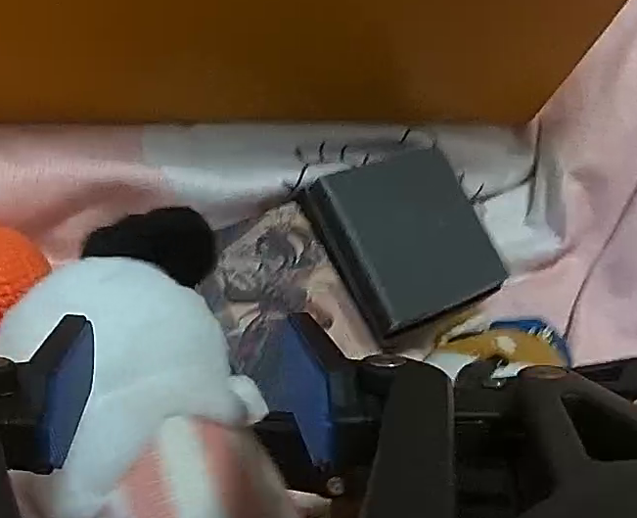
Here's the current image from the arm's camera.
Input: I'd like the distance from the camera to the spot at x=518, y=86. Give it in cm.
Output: 35.8cm.
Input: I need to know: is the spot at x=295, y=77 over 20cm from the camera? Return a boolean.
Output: True
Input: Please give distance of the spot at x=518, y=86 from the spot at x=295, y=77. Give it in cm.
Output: 13.0cm.
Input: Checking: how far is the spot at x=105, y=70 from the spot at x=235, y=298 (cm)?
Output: 9.9cm.
